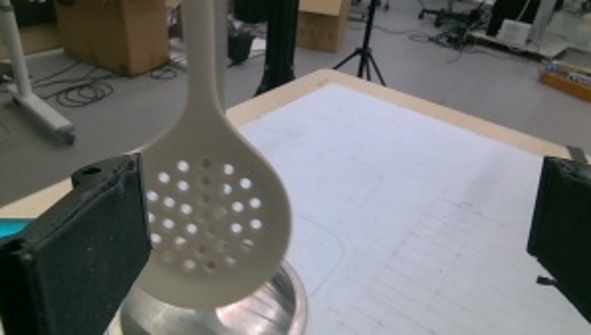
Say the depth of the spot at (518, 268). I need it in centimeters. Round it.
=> 40
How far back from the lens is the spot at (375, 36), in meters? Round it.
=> 3.32
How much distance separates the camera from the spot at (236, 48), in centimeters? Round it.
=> 248
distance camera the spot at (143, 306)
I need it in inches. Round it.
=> 13
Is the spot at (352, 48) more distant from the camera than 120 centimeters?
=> yes
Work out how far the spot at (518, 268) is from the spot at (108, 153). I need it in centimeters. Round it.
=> 156
